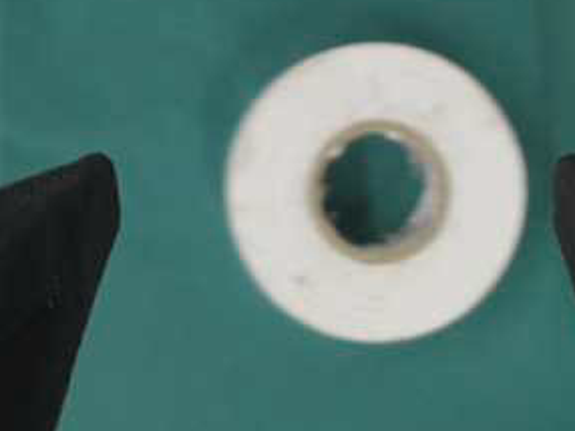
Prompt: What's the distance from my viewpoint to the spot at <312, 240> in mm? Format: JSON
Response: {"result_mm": 325}

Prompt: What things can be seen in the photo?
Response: White tape roll, black gripper fingers, green surface

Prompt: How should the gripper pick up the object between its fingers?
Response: Close gently on its outer edges

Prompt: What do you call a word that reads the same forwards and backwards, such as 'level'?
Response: A palindrome

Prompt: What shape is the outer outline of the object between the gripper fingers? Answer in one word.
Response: Circle

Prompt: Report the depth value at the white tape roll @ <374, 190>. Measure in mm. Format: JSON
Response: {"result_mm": 340}

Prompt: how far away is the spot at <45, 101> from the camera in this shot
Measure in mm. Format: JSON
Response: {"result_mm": 331}

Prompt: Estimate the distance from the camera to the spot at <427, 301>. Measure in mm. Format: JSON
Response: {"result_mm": 329}

